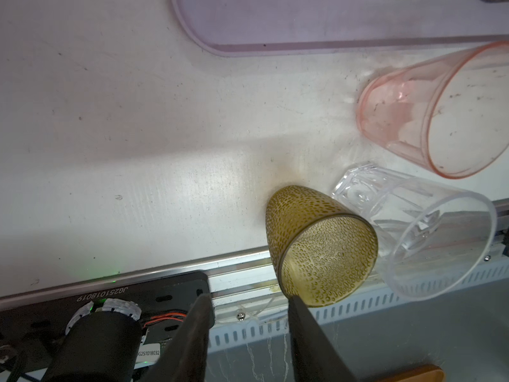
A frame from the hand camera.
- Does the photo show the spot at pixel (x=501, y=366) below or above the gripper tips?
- The spot at pixel (x=501, y=366) appears below the gripper tips in the photo.
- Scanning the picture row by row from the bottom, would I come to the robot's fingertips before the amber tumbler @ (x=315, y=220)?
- Yes.
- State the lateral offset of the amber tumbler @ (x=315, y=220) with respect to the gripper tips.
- 4.3 cm right, more or less.
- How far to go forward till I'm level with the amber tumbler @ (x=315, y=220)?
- 4.8 cm.
